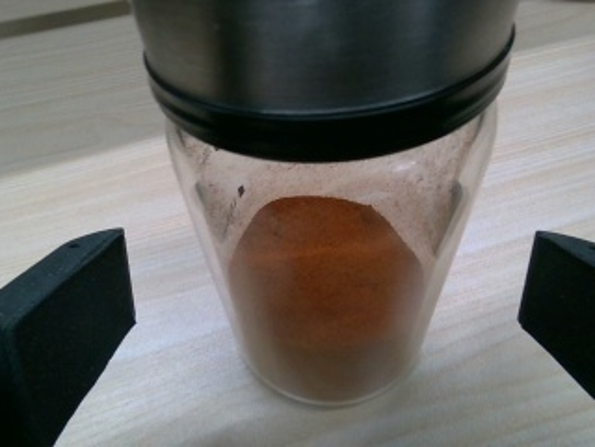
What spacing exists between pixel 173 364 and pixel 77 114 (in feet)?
0.546

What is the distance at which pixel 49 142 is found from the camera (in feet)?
0.702

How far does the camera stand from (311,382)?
123mm

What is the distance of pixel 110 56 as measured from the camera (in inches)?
11.02

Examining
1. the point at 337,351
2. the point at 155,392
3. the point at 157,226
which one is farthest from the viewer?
the point at 157,226

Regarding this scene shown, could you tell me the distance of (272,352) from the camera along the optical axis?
0.387 ft

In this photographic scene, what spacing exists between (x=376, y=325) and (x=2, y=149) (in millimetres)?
220

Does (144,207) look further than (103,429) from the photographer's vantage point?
Yes

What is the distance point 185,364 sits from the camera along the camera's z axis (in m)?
0.141

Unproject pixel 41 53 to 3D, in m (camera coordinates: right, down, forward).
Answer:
(-0.189, -0.126, 0.291)

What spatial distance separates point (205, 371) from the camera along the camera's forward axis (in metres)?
0.140

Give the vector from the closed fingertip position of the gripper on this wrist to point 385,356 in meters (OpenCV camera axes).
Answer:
(0.019, 0.031, 0.005)

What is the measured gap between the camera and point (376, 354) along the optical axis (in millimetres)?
116

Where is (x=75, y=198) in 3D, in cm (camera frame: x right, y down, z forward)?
(-10.5, -1.2, 18.8)

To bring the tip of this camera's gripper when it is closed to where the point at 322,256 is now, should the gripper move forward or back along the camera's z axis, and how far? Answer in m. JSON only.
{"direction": "back", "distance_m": 0.025}

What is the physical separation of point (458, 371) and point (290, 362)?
0.201 feet

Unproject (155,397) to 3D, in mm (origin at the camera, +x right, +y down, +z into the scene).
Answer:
(-48, 59, 135)

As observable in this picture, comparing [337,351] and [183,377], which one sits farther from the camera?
[183,377]

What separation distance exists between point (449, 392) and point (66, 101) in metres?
0.255

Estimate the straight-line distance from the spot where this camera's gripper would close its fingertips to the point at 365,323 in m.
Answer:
0.023

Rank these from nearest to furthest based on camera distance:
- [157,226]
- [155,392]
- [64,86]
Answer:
1. [155,392]
2. [157,226]
3. [64,86]

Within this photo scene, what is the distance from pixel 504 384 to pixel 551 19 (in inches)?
11.68

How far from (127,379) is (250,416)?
45 mm

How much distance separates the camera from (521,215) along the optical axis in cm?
17.9

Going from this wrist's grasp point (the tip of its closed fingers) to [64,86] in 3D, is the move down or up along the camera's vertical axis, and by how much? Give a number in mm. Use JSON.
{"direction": "up", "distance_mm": 95}

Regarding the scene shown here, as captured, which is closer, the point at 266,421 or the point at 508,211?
the point at 266,421

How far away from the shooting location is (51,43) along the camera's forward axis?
0.993ft
